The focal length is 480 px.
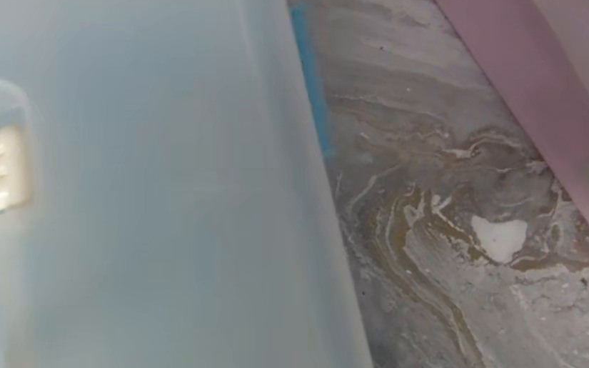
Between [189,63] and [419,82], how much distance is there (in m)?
0.16

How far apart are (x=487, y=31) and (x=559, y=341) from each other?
12.2cm

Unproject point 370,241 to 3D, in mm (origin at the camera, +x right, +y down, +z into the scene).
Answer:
(31, 24, 230)

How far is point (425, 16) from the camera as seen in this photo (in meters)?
0.24

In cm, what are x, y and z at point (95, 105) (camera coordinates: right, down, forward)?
(-4.4, -1.6, 10.0)

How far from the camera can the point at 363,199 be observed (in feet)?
0.76

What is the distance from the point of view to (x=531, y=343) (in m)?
0.23

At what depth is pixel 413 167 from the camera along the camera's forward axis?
0.770 ft

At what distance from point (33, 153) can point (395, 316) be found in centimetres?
17.4

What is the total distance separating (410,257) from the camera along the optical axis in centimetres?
23.1

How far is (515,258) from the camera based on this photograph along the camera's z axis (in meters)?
0.23

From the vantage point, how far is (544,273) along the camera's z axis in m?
0.23

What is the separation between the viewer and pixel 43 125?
0.10 m

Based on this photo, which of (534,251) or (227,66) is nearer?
(227,66)

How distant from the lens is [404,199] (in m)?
0.23

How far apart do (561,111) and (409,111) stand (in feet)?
0.19

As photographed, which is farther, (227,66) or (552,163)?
(552,163)

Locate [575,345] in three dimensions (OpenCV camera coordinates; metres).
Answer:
(0.110, 0.061, 0.231)

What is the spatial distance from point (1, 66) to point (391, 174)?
17.4 centimetres

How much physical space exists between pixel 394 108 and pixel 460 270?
0.07m
